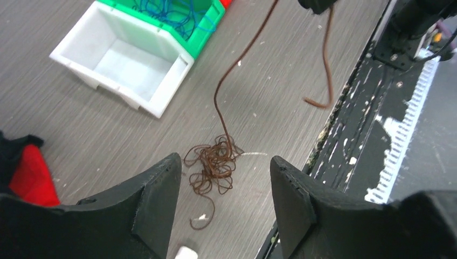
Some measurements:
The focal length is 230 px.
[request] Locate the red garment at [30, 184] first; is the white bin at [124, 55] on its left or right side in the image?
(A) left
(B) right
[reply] (B) right
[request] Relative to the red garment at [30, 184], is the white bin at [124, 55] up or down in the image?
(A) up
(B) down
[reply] (A) up
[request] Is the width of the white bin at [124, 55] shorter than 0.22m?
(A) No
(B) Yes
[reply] (B) Yes
